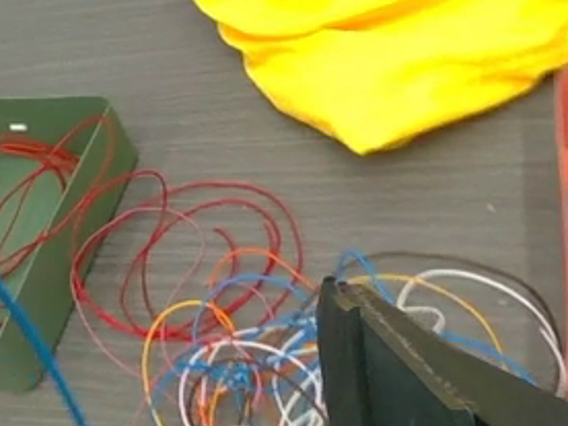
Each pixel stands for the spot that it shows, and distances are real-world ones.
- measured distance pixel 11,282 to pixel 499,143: 13in
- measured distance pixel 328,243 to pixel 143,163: 6in
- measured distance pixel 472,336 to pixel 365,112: 6in
